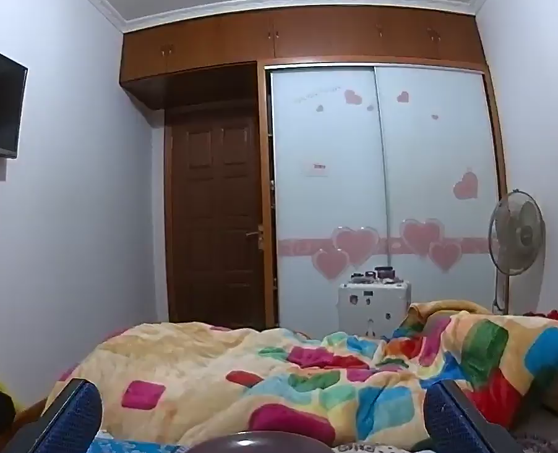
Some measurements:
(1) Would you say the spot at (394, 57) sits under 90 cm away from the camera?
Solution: nope
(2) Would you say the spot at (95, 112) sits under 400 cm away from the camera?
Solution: yep
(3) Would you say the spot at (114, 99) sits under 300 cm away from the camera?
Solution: yep
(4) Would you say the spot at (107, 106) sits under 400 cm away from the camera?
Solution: yep
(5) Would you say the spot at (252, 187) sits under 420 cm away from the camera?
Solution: yep
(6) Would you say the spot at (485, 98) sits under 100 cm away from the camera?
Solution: nope
